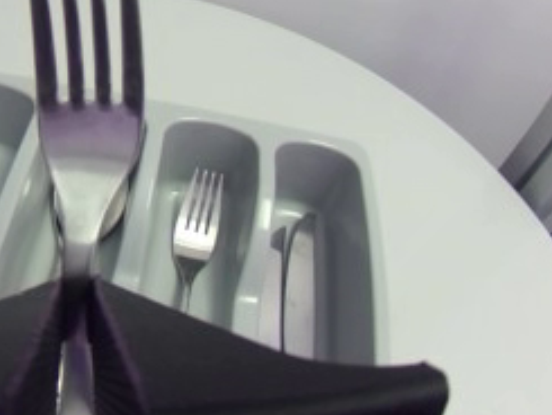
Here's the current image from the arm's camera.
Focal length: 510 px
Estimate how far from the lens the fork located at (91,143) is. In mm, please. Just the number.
97
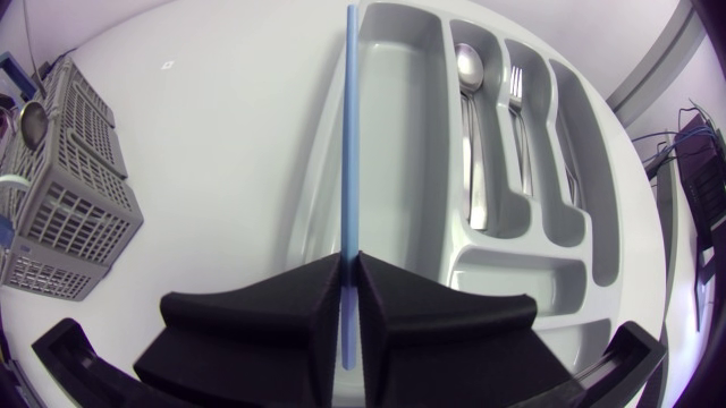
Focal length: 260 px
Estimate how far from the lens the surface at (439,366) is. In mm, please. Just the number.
35
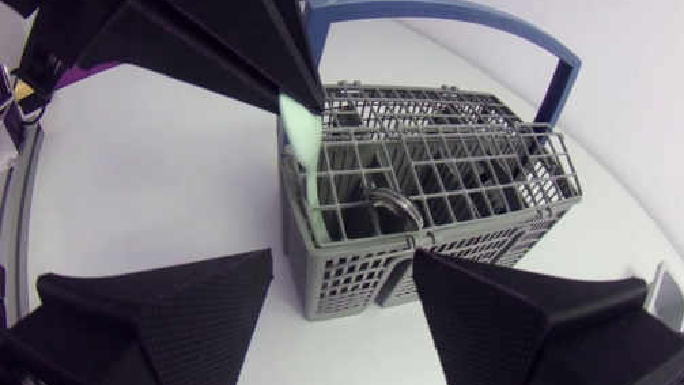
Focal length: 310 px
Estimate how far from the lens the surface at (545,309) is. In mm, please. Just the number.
43
